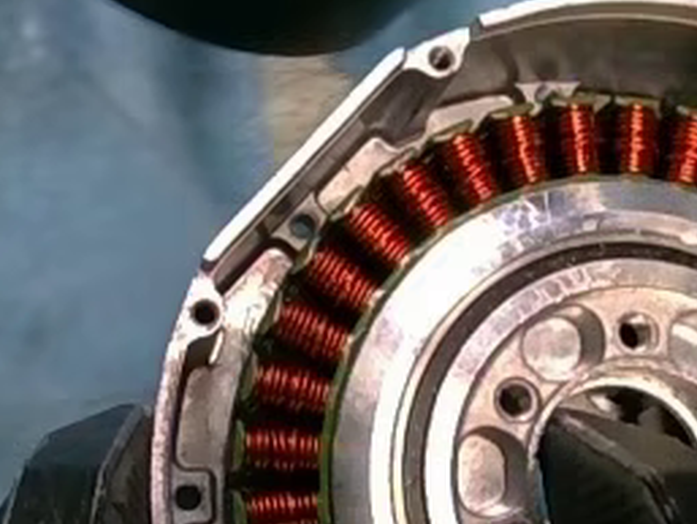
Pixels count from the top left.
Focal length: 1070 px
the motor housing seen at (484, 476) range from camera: 11 cm
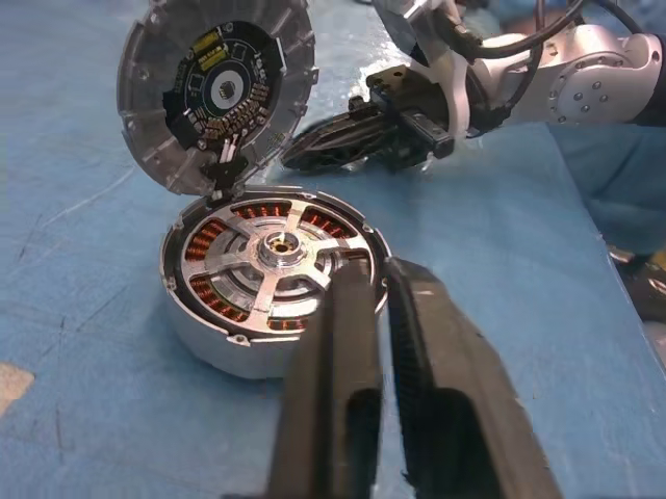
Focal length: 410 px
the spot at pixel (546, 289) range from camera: 22 cm
